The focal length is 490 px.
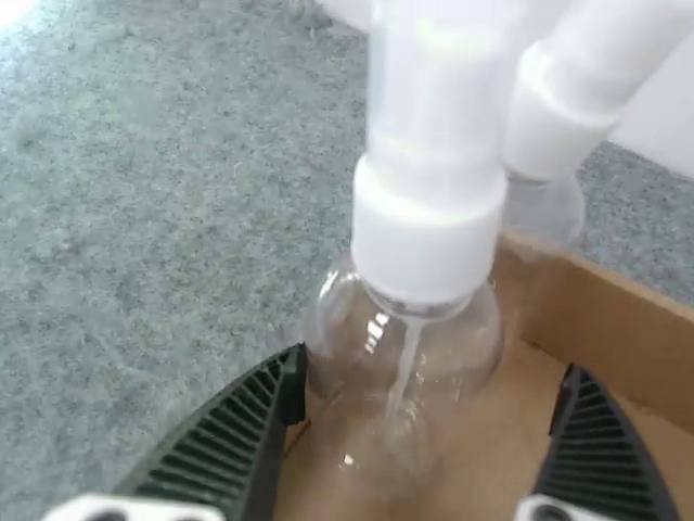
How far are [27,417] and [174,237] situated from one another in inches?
3.64

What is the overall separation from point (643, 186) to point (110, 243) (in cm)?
27.5

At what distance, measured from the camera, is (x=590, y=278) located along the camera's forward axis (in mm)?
164

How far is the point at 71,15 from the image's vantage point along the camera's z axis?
34.5 centimetres

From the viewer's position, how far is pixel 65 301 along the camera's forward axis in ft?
0.68

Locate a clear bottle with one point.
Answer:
[401,359]

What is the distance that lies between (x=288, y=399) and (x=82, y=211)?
0.585 feet

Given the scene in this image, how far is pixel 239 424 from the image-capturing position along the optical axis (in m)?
0.10

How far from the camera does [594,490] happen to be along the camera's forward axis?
3.21 inches

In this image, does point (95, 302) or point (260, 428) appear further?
point (95, 302)

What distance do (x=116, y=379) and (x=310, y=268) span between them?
89 mm

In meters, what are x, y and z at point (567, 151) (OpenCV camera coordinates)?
(0.043, -0.022, 0.100)

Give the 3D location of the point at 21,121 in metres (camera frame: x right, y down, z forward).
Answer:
(-0.189, -0.079, 0.274)

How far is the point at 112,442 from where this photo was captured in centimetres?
17.3

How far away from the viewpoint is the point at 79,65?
30.9cm

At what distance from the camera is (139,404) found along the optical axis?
7.12 inches

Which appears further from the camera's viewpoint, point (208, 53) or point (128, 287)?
point (208, 53)
